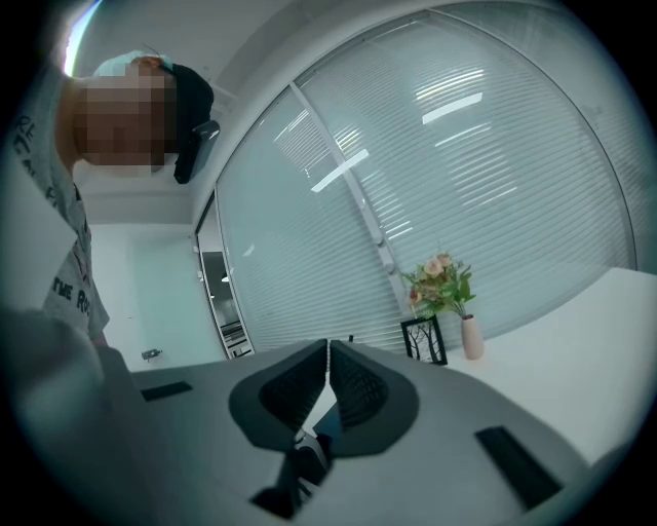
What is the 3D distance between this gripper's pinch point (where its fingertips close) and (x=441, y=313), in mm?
457

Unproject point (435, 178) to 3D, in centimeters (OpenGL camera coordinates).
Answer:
(31.6, 25.7, -38.1)

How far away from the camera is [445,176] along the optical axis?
36.5cm

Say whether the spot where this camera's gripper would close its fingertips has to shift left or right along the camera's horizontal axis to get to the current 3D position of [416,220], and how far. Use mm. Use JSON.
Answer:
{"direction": "right", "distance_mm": 266}

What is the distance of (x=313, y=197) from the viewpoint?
62.0 centimetres

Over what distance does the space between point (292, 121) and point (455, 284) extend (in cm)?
101.4

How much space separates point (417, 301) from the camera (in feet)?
1.126

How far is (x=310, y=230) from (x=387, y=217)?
1.042 feet

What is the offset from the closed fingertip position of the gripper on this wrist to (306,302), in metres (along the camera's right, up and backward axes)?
(-0.106, -0.126, -0.579)

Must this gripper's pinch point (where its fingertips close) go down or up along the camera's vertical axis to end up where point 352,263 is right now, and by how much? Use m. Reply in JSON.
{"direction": "up", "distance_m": 0.052}

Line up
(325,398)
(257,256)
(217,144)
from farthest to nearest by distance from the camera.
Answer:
(217,144) → (257,256) → (325,398)

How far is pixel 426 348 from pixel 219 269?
3848 millimetres

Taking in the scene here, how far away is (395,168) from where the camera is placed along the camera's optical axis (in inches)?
17.33

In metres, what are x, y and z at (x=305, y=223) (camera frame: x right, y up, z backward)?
(-0.112, 0.172, -0.651)

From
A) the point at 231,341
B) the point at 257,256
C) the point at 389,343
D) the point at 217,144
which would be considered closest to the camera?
the point at 389,343

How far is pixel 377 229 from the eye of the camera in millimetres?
484

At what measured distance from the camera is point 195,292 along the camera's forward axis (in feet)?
4.670

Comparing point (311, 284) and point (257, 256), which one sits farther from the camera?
point (257, 256)

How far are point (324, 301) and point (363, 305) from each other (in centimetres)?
16.9

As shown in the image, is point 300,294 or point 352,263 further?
point 300,294

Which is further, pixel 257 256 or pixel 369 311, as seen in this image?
pixel 257 256

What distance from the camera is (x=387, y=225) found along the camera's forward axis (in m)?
0.476

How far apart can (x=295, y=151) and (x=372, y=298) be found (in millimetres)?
754

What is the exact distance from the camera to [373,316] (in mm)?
534

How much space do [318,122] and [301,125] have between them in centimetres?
12.0

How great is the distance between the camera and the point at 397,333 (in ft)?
1.602

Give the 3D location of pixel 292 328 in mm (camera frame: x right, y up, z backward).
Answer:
(-203, -336, -753)
